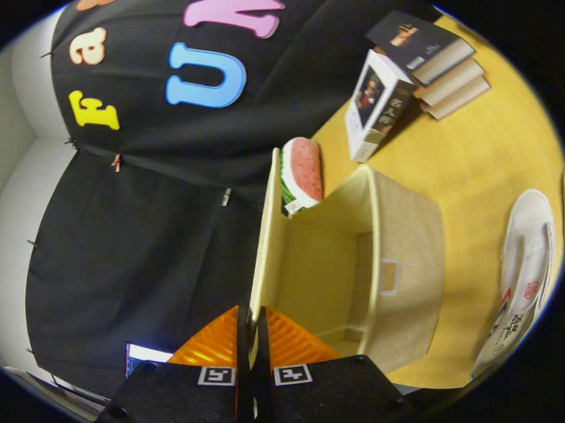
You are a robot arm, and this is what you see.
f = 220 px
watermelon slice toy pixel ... column 302, row 175
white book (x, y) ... column 378, row 104
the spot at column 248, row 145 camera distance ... 0.972 m.
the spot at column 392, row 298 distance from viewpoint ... 0.161 m.
